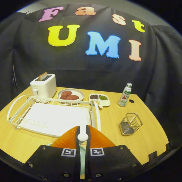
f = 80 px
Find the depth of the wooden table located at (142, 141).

28.1 centimetres.

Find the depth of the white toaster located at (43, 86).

43.8 centimetres.

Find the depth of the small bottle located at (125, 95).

55.4 centimetres.

